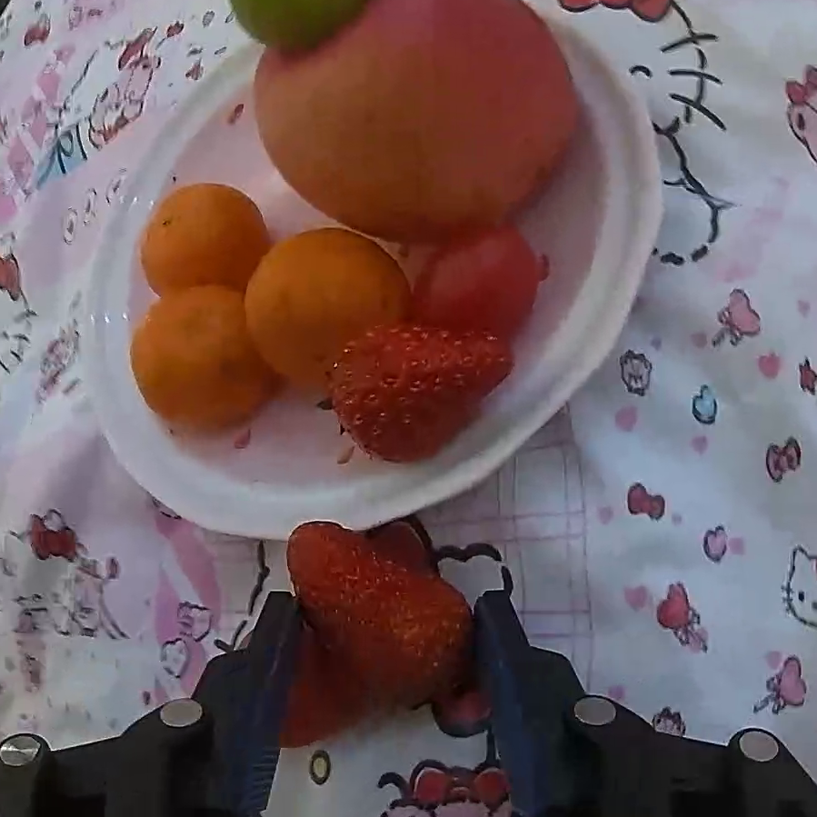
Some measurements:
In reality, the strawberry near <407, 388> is 3.0 cm wide.
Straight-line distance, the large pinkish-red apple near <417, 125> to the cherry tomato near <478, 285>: 4.0 cm.
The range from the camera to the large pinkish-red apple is 10.1 cm.
